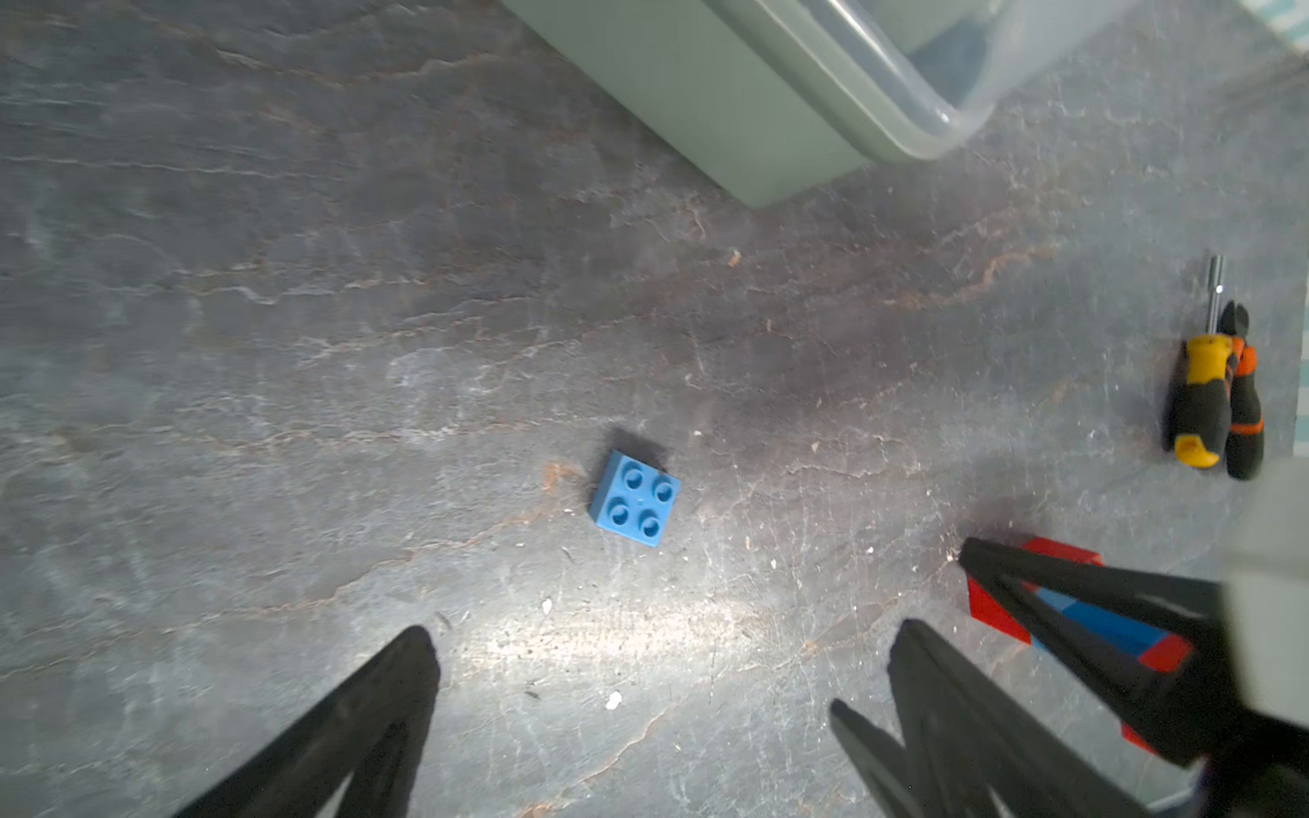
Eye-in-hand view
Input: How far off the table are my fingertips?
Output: About 0.13 metres.
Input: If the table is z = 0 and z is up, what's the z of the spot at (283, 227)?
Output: About 0.00 metres.
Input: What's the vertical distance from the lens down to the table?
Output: About 0.22 metres.
